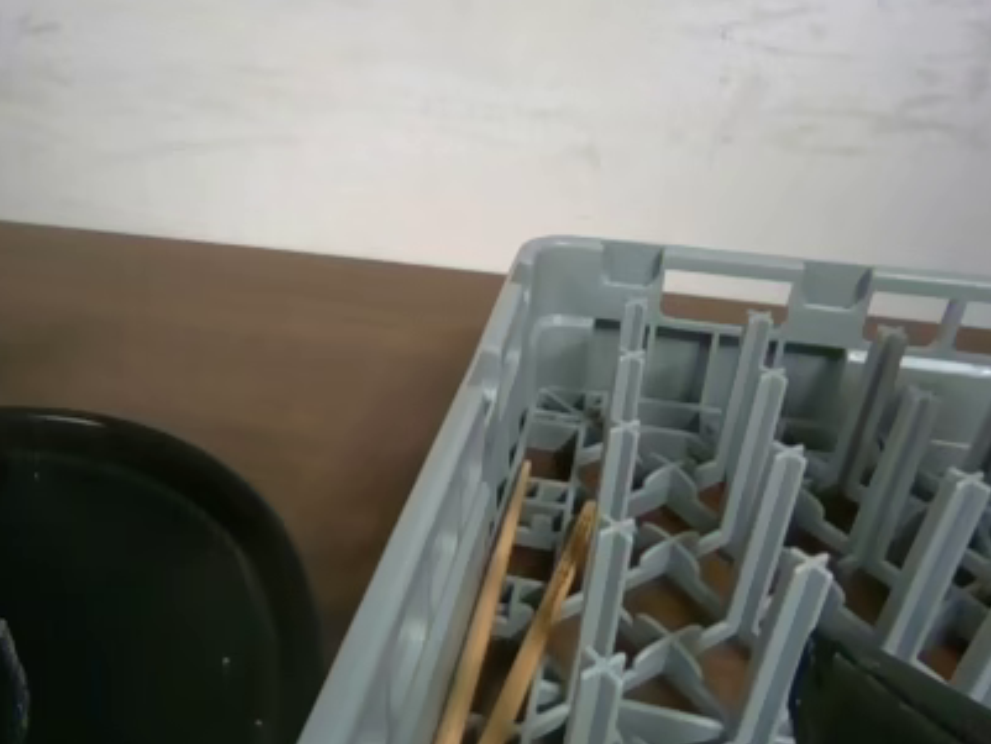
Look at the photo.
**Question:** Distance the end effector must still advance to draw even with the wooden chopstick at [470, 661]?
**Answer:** 5.4 inches.

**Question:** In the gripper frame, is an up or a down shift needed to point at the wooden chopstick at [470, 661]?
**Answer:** Down.

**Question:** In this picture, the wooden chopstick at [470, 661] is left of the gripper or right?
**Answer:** Right.

